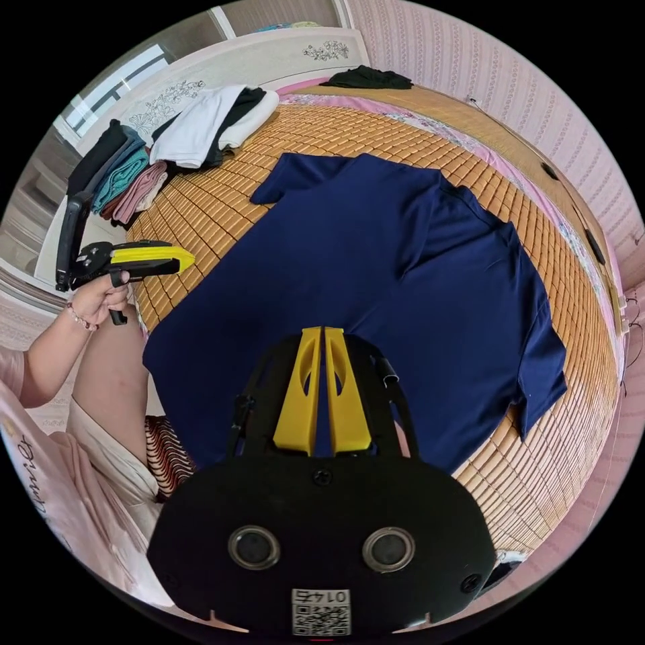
Prompt: What is the depth value of the shirt seen at (376, 269)? (in centimetres)
Response: around 20.6 centimeters

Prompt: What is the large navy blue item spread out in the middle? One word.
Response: shirt

Prompt: distance from the spot at (309, 238) to the shirt seen at (376, 269)? (in centimetres)
Response: around 9.4 centimeters

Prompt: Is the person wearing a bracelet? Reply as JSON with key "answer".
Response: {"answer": "yes"}

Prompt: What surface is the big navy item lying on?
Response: a bamboo mat

Prompt: How far apart, point to point, are the spot at (426, 253) and the spot at (466, 379)? (in centimetres)
Response: around 15.6 centimeters

